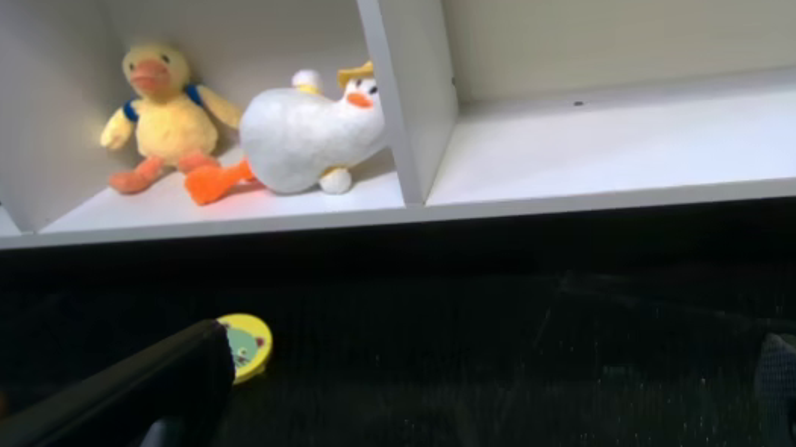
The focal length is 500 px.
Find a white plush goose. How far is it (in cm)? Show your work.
Pixel: (302, 134)
Opposite edges: (276, 90), (290, 193)
Span in the image = sqrt((290 - 276)**2 + (193 - 90)**2) = 104 px
Real span ~ 7.5 cm
Distance = focal length * real span / span in the image = 500 * 7.5 / 104 = 36.1 cm
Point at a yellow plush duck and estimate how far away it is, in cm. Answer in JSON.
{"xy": [158, 111], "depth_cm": 42.5}
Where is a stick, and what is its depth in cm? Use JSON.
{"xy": [246, 346], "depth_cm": 9.3}
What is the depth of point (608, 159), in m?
0.342
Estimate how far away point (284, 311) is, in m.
0.392
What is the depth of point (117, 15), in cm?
45.4
